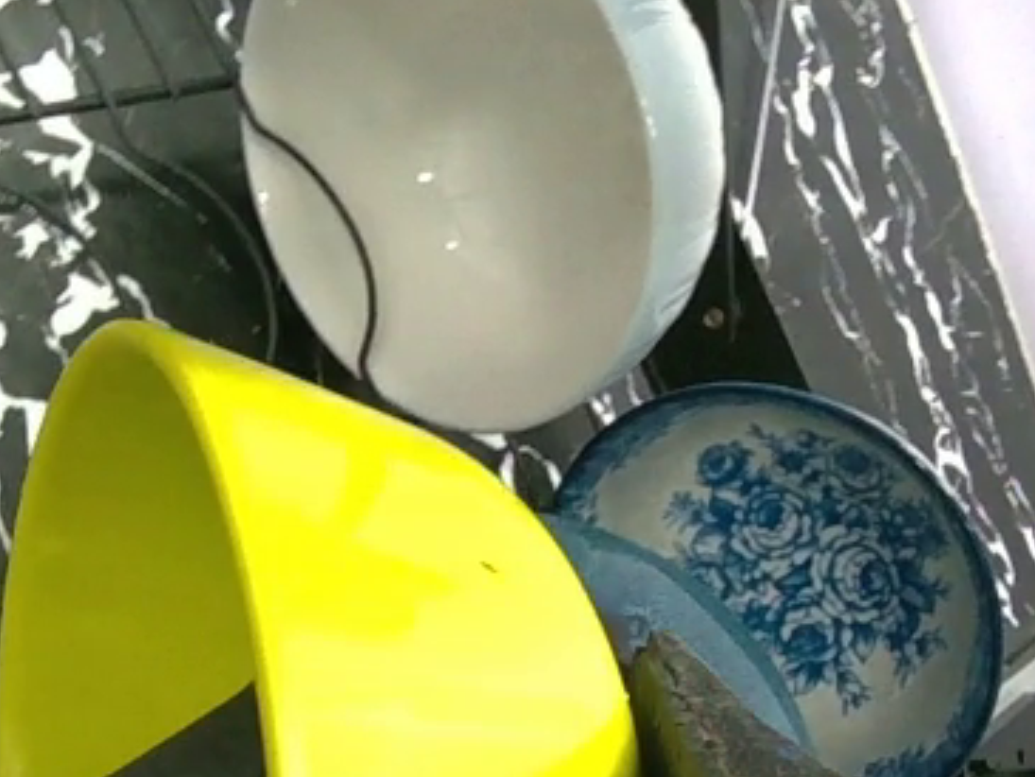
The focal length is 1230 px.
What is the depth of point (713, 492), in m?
0.340
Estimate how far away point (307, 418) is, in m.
0.113
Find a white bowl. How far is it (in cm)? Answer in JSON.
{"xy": [477, 80], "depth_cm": 26.8}
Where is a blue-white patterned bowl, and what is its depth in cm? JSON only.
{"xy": [755, 480], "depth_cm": 33.5}
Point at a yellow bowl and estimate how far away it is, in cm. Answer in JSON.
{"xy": [270, 543], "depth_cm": 9.5}
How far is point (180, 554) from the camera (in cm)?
16.4
